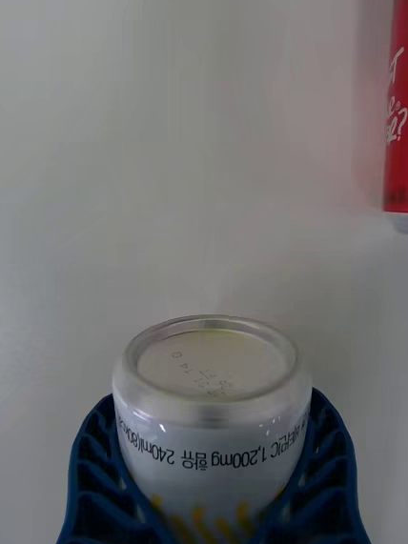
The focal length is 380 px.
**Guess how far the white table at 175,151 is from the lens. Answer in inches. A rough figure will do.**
5 in

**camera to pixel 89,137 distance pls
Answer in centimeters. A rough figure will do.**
13 cm

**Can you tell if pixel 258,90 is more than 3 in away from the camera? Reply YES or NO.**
YES

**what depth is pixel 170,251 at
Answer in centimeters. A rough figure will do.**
13 cm

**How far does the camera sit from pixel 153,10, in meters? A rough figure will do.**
0.12 m

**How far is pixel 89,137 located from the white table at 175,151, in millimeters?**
30 mm

